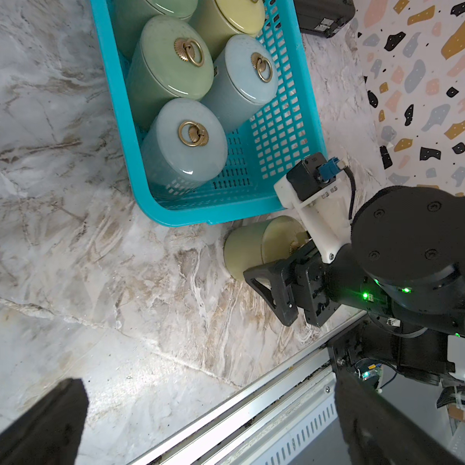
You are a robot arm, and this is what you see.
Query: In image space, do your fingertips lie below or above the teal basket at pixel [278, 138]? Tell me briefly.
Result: The fingertips appear below the teal basket at pixel [278, 138] in the image.
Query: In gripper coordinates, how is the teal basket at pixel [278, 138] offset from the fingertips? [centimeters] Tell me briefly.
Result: About 9.6 centimeters right, 4.3 centimeters up and 33.1 centimeters forward.
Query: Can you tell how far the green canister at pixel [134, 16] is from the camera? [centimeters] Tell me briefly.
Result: 26.8 centimeters.
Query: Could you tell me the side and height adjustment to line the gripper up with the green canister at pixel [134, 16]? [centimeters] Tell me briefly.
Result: 7.9 centimeters left and 16.0 centimeters up should do it.
